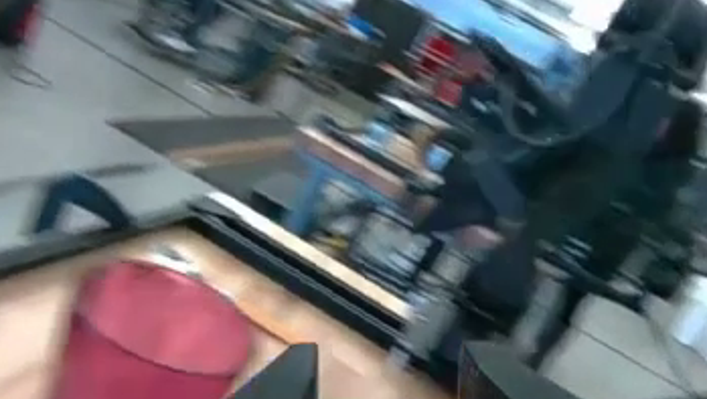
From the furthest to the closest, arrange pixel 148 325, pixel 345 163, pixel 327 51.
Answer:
pixel 327 51, pixel 345 163, pixel 148 325

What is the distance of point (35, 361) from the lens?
0.463 m

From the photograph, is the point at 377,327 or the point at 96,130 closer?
the point at 377,327

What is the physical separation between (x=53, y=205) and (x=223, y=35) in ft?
15.700

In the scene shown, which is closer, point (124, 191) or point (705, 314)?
point (124, 191)

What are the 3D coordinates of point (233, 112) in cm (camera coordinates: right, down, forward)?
(-94.1, -67.3, 520.3)

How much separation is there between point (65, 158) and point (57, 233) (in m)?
2.847

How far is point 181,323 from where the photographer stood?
332mm

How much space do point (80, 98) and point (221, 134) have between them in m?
1.095

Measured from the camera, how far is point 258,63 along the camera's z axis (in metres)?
5.216

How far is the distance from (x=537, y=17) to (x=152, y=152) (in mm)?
2640

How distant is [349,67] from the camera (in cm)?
499.5

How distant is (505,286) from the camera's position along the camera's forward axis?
28.23 inches

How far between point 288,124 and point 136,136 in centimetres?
156.5

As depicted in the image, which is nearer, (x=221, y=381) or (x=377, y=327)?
(x=221, y=381)

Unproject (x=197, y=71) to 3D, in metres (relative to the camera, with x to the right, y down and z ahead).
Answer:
(-1.266, -1.021, 5.384)

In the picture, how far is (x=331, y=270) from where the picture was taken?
891mm

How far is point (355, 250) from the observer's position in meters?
2.647

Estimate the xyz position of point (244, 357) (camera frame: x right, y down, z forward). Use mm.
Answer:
(-52, 75, 306)

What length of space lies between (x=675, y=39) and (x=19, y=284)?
55.4 centimetres

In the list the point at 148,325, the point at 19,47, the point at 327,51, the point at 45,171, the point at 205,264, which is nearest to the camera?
the point at 148,325

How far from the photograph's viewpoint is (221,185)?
157.00 inches

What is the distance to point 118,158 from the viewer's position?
11.712 ft
